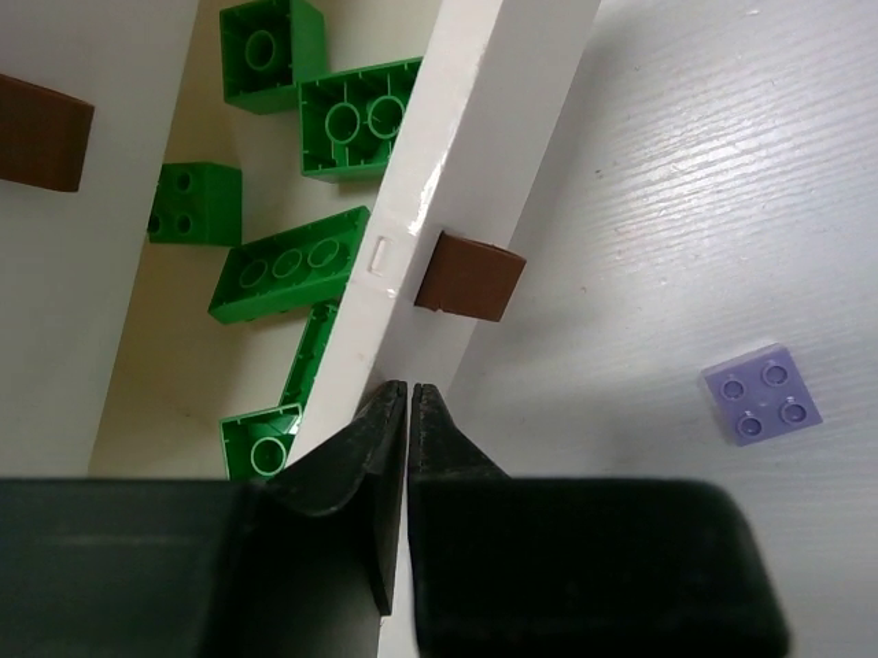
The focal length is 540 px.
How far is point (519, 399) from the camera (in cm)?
27.1
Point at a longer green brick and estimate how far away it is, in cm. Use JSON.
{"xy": [288, 270], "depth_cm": 19.4}
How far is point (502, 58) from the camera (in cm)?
12.2
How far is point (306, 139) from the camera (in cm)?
17.8
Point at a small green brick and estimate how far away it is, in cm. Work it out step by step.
Position in the image: (196, 204)
Endpoints: (194, 242), (198, 162)
Apparent span = √((198 − 194)² + (242 − 162)²) = 80 px
Actual span ≈ 2.9 cm
Depth = focal length × actual span ÷ apparent span = 540 × 2.9 ÷ 80 = 19.6 cm
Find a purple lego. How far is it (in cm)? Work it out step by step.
Position in the image: (760, 394)
Endpoints: (743, 355), (779, 435)
Apparent span = √((779 − 743)² + (435 − 355)²) = 88 px
Actual span ≈ 3.4 cm
Depth = focal length × actual span ÷ apparent span = 540 × 3.4 ÷ 88 = 20.9 cm
